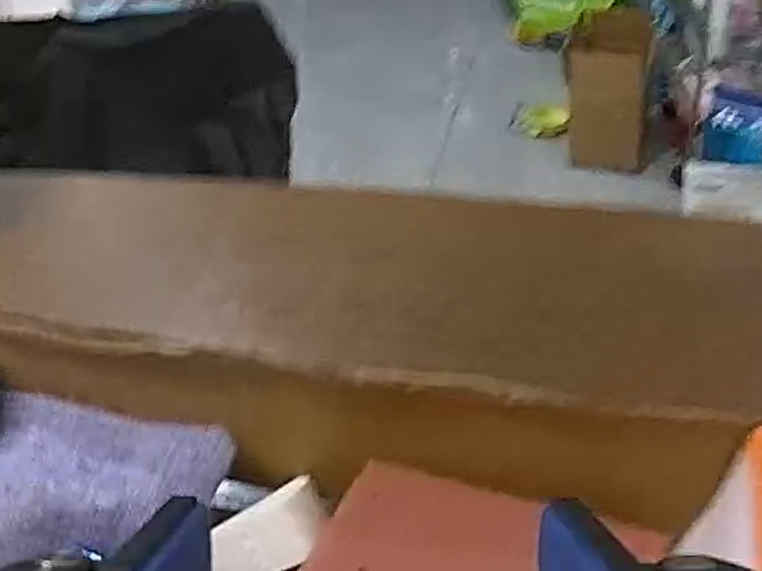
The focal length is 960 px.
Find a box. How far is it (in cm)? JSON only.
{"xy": [614, 46], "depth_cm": 194.1}
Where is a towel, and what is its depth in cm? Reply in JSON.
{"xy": [64, 476], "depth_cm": 29.6}
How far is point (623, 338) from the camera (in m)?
0.40
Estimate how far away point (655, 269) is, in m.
0.45
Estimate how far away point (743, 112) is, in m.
1.69
